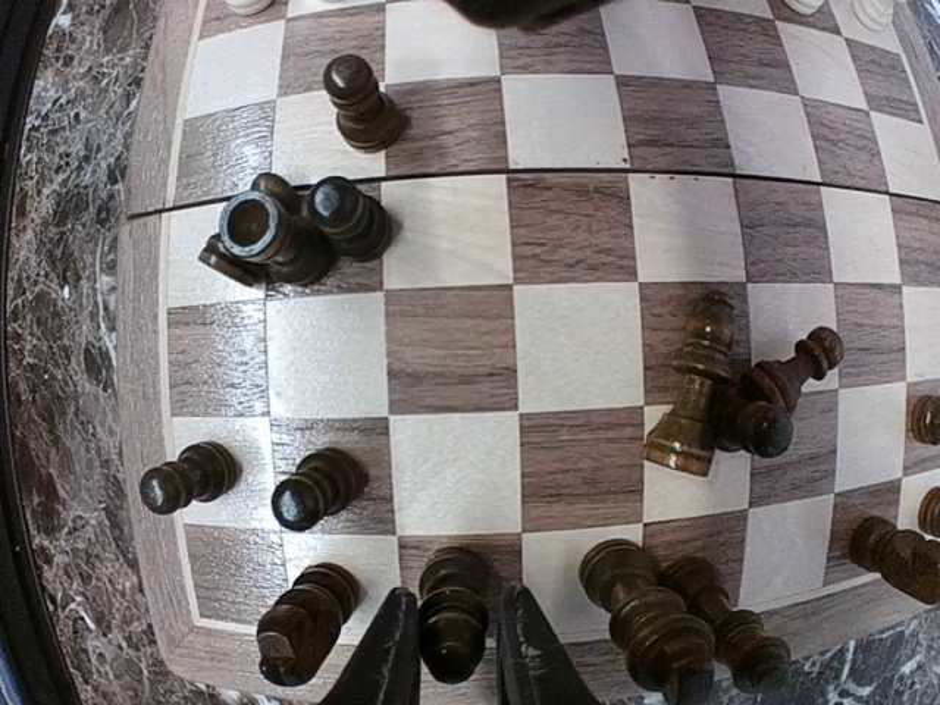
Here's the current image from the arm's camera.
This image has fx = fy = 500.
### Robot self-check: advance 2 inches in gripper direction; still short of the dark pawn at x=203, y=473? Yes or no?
no

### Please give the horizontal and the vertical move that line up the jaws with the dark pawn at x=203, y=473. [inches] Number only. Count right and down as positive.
-2.4, -0.6

